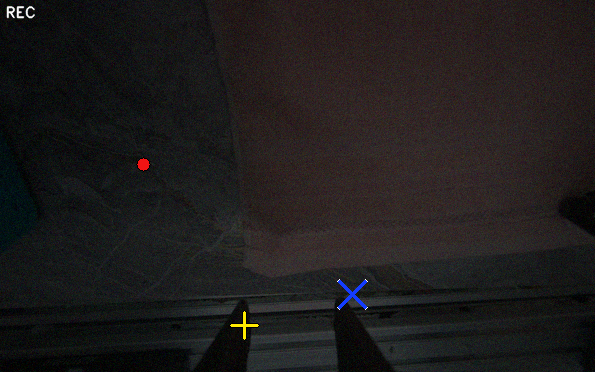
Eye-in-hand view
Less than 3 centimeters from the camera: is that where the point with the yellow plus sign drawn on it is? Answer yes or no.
no

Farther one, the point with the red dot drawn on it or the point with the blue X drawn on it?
point with the blue X drawn on it

